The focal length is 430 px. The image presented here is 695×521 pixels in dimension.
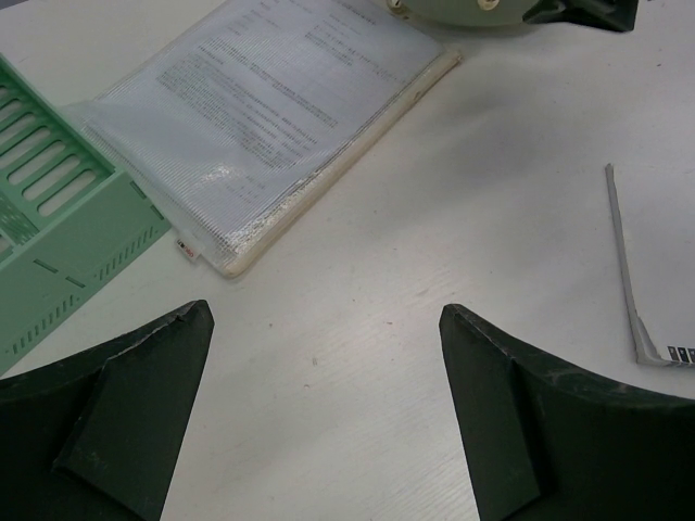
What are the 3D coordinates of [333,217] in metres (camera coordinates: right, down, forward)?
(-0.005, -0.041, 0.373)

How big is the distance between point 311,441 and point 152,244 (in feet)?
0.683

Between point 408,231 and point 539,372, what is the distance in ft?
0.948

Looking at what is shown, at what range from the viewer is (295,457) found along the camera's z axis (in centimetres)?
30.5

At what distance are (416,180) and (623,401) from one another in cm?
33.8

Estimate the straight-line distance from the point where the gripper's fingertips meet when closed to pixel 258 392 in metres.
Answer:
0.197

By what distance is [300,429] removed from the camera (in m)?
0.312

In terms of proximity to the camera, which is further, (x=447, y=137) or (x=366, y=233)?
(x=447, y=137)

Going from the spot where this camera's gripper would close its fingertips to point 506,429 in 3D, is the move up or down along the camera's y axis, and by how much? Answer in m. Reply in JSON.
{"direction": "down", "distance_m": 0.019}

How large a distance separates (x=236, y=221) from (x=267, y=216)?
0.027 m

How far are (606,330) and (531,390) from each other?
316 millimetres

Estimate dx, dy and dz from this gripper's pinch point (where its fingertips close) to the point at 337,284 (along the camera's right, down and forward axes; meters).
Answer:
(0.004, 0.000, 0.202)

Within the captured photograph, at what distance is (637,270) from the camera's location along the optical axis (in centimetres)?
35.1

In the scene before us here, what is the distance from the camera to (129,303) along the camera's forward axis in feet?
1.131

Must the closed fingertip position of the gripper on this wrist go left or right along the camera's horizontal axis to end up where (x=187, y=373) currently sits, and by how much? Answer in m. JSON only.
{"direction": "left", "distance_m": 0.042}

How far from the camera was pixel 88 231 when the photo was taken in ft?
0.977

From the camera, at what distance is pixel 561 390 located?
7.4 cm

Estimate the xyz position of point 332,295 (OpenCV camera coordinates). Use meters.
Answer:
(-0.005, 0.025, 0.348)

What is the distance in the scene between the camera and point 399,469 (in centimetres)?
30.3

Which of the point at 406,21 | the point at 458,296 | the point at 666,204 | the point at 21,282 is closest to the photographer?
the point at 21,282

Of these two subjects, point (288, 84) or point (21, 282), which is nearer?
point (21, 282)

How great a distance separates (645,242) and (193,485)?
410mm

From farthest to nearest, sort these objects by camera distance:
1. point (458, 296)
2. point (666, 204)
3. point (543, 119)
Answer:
1. point (543, 119)
2. point (666, 204)
3. point (458, 296)

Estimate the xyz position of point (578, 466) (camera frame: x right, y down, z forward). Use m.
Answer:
(0.036, 0.030, 0.064)

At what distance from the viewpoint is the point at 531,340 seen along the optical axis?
0.336 m

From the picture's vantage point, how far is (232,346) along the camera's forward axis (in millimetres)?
333

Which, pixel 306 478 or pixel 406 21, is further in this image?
pixel 406 21
